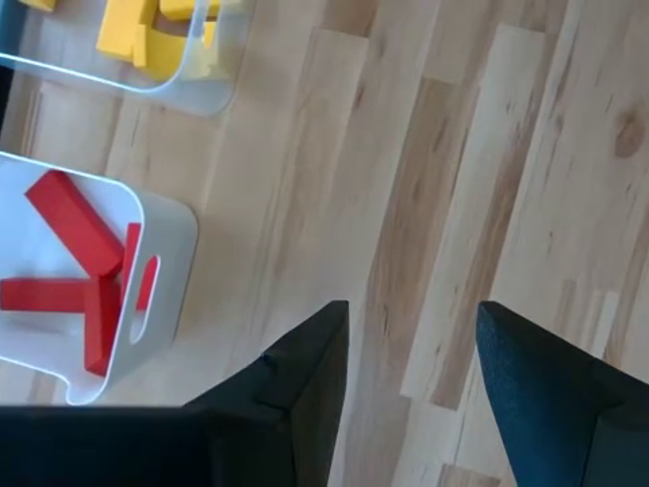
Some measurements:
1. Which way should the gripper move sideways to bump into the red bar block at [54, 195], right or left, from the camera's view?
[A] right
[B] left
[B]
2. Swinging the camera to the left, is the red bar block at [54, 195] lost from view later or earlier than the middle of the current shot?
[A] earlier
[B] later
[B]
